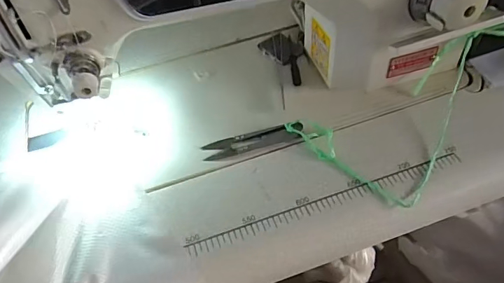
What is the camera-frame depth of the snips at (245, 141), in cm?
41.0
